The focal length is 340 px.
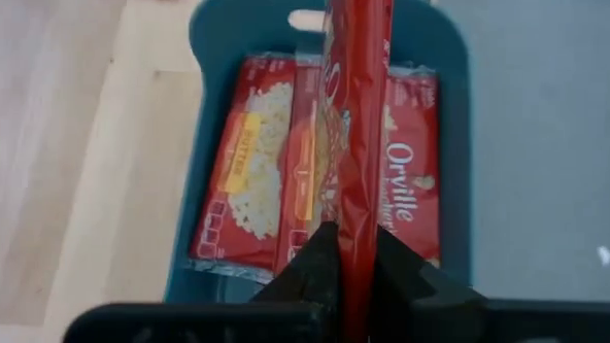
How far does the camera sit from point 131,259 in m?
0.291

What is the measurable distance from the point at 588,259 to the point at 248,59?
13.18 inches

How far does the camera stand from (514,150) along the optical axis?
0.309 m

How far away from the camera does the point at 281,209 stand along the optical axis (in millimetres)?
206

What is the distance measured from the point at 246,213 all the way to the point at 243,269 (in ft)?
0.117

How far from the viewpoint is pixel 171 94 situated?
331 millimetres

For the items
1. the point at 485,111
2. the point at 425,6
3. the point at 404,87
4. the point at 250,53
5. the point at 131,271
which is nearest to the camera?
the point at 425,6

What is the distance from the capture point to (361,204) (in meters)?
0.078

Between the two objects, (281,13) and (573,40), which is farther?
(573,40)

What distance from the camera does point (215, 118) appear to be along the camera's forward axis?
0.258 metres

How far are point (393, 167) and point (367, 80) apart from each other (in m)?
0.137

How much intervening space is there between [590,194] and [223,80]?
34.1cm

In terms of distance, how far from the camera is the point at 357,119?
7.9cm

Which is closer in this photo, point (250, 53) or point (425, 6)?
point (425, 6)

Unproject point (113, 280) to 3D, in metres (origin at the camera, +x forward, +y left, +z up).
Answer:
(0.287, 0.165, -0.095)

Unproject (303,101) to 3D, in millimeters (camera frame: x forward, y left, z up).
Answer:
(227, 1, 47)

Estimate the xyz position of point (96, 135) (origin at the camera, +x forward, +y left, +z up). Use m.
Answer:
(0.322, 0.201, 0.035)

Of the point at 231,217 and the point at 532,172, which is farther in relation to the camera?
the point at 532,172

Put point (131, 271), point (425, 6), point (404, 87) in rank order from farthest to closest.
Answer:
point (131, 271) → point (404, 87) → point (425, 6)

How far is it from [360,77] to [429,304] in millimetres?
51

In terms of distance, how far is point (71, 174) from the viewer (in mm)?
313

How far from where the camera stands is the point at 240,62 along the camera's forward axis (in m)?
0.259

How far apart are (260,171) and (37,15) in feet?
1.083
